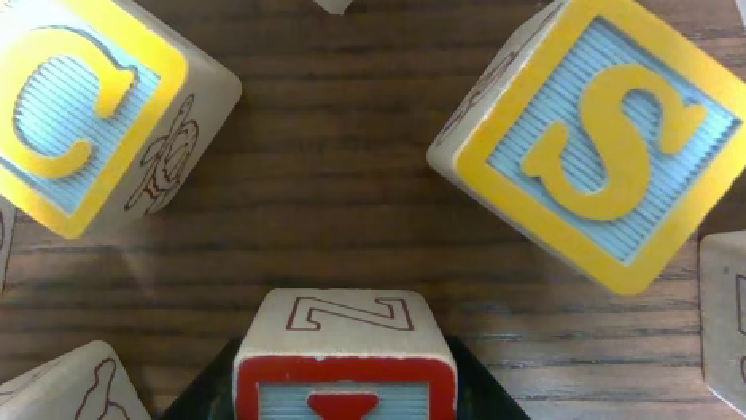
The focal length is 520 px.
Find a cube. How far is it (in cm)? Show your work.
Pixel: (347, 374)
Endpoints: (234, 380), (455, 380)
Size in the image = 455 - 234 = 221 px
Physical size ≈ 3.0 cm
Depth = focal length * physical size / size in the image = 520 * 3.0 / 221 = 7.1 cm
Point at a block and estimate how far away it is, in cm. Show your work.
Pixel: (605, 134)
Endpoints: (529, 235), (679, 34)
Size in the image = sqrt((679 - 529)^2 + (235 - 34)^2) = 251 px
Physical size ≈ 3.0 cm
Depth = focal length * physical size / size in the image = 520 * 3.0 / 251 = 6.2 cm
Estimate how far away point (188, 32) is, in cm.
9.6
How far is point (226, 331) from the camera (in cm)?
10.0
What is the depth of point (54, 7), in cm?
6.6
